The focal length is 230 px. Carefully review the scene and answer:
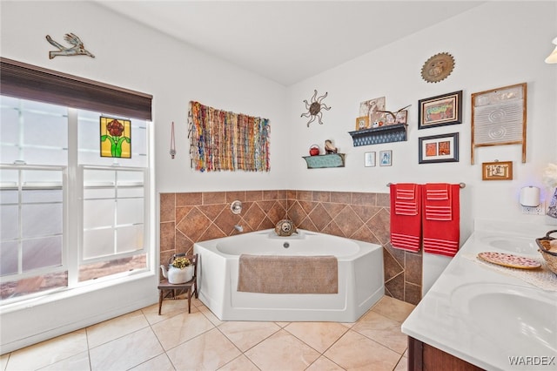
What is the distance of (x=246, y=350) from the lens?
1.68 m

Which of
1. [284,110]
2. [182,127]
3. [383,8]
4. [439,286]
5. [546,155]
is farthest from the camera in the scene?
[284,110]

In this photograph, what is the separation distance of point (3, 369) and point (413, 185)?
11.2ft

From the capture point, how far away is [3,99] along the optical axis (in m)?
1.73

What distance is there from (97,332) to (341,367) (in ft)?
6.33

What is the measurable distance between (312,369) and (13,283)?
93.8 inches

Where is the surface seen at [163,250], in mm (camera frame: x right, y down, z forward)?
(-1185, 666, 2383)

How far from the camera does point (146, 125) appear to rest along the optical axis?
2.38m

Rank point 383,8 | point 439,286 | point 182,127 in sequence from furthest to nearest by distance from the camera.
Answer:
point 182,127 → point 383,8 → point 439,286

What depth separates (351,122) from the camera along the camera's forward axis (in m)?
2.81

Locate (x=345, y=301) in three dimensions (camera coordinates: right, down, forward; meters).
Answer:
(0.59, 1.02, 2.03)

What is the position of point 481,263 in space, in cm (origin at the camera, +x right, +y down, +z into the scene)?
(106, 41, 121)

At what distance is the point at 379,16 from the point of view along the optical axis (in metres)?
2.07

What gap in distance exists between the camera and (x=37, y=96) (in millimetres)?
1760

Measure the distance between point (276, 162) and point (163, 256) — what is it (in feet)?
6.19

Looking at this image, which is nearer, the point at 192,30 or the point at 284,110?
the point at 192,30

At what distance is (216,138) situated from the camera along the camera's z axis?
276 cm

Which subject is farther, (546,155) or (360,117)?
(360,117)

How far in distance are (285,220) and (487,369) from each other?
8.51ft

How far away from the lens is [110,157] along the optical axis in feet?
7.13

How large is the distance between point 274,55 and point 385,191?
200 centimetres

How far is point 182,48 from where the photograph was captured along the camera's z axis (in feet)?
8.21
